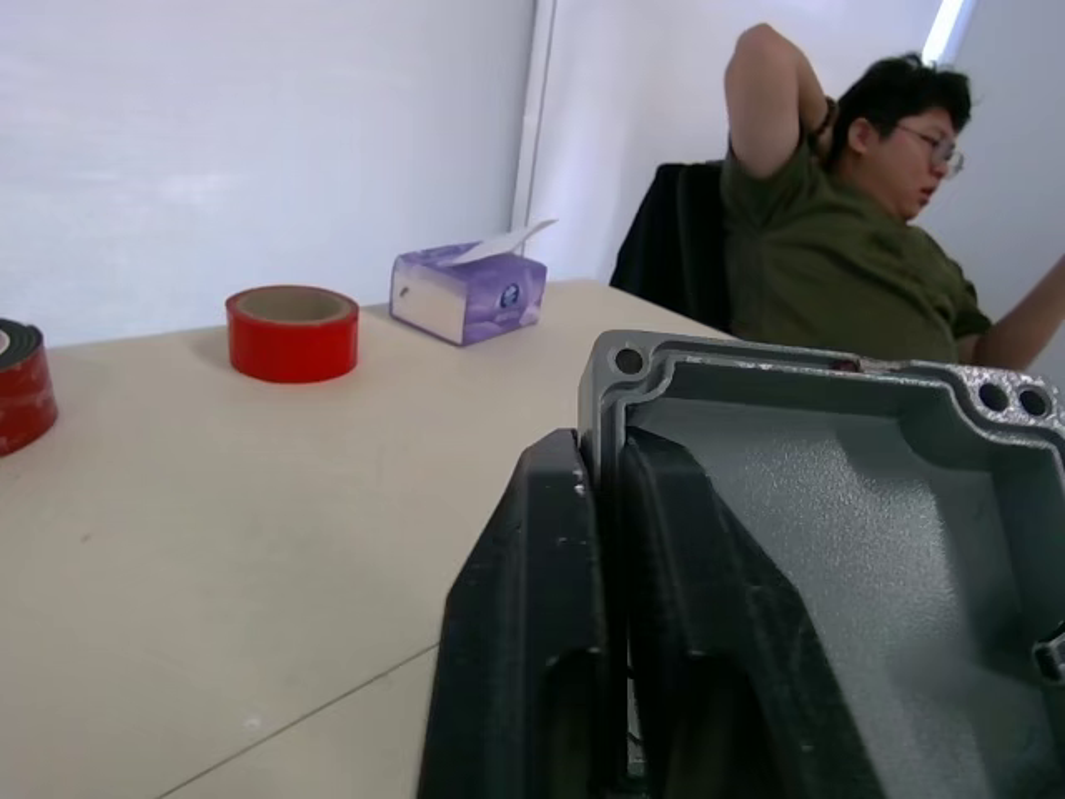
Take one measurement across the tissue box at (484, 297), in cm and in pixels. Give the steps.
Actual size: about 15.3 cm
Edge pixels: (391, 280), (539, 308)
Size in pixels = sqrt((539 - 391)^2 + (308 - 280)^2) = 151 px
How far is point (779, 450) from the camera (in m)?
0.106
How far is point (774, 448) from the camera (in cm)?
10.6
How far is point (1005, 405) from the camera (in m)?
0.106
